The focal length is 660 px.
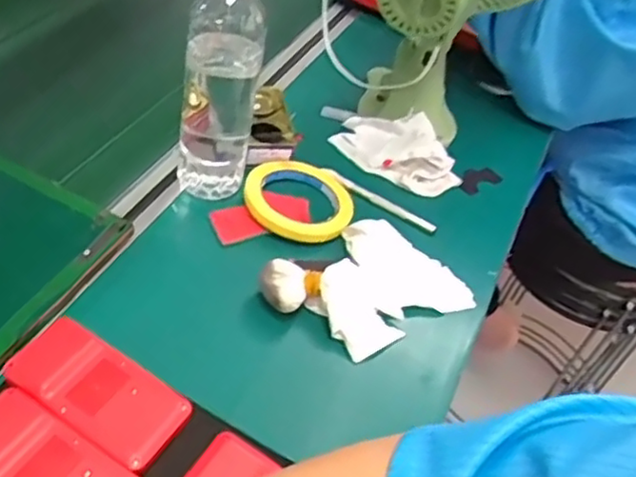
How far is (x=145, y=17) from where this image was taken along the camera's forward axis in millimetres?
1281

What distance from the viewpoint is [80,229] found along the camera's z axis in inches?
21.77

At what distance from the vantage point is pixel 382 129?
73.3 cm

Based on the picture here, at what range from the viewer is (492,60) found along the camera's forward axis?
0.854 meters

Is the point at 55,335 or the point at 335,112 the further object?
the point at 335,112

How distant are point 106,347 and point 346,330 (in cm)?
19.2

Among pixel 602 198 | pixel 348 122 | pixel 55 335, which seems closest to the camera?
pixel 55 335

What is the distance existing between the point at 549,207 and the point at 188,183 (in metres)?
0.605

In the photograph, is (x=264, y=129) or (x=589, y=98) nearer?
(x=264, y=129)

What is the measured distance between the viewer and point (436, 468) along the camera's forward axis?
0.305 m

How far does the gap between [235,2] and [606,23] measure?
458mm

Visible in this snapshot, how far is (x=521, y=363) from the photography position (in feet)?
4.777

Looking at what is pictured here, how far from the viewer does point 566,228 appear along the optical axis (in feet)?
3.319

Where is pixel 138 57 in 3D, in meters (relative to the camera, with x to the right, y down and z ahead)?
(-0.352, -0.353, 1.282)

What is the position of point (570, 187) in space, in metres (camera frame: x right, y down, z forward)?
(0.348, -0.070, 0.961)

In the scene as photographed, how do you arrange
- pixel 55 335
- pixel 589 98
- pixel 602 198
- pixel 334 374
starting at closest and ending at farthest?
pixel 55 335, pixel 334 374, pixel 589 98, pixel 602 198

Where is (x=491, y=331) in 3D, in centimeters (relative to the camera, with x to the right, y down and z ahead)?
(36.4, 19.9, 144.0)

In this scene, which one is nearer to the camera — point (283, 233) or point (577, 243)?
point (283, 233)

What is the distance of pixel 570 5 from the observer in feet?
2.520

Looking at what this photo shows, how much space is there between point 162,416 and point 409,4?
41.3 cm

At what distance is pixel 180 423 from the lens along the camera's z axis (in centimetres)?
43.7

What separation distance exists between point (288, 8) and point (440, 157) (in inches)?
36.61

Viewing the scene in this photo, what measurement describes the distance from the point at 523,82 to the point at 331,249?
1.237 ft
